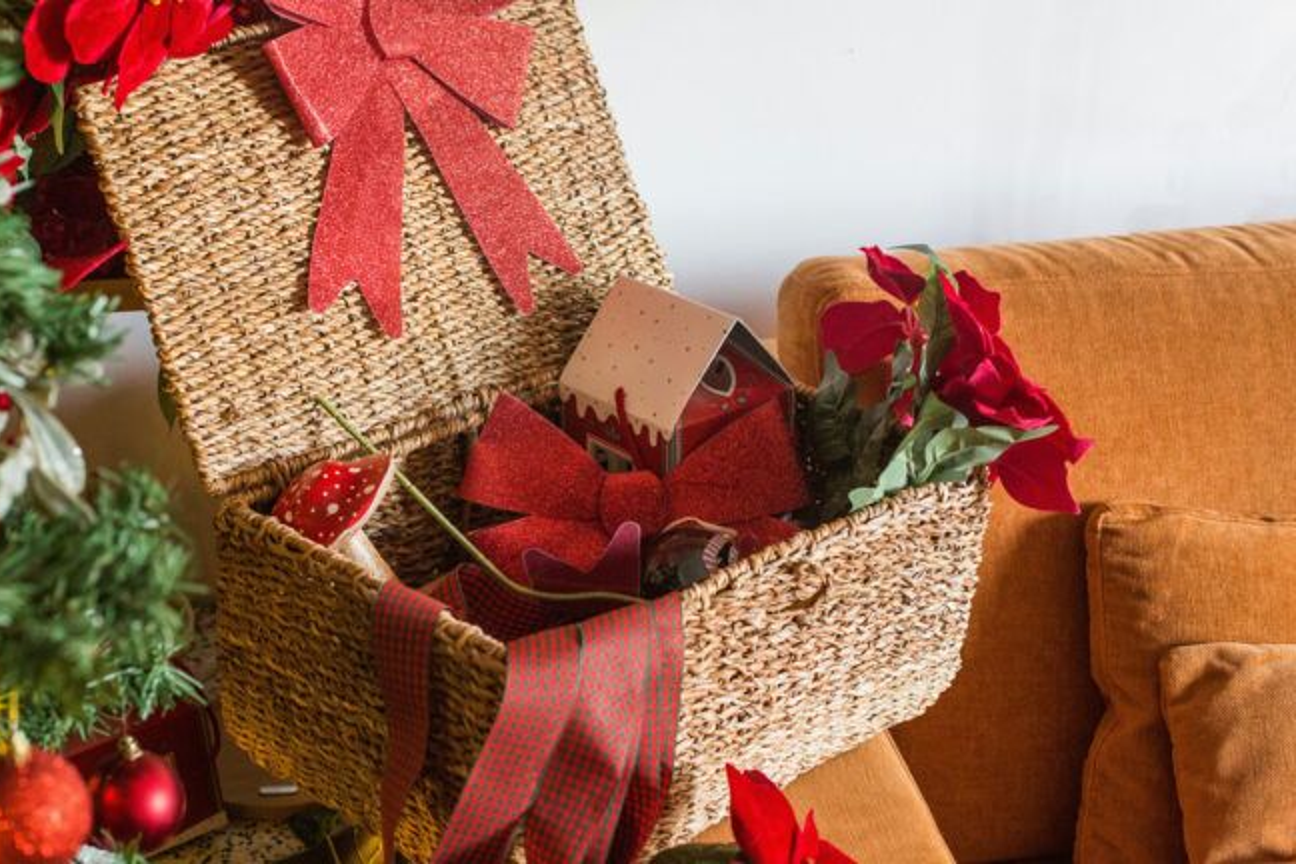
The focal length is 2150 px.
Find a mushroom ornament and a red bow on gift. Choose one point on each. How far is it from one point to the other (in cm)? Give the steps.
Mushroom ornament: at (339, 507), depth ≈ 130.0 cm
Red bow on gift: at (631, 497), depth ≈ 140.9 cm
Gap in the image plane ≈ 18.2 cm
Depth gap = 140.9 − 130.0 = 10.9 cm
Distance = √(gap in the image plane² + depth gap²) = √(18.2² + 10.9²) = 21.2 cm
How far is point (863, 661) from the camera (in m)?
1.358
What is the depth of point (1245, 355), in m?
1.612
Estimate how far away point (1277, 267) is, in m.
1.643
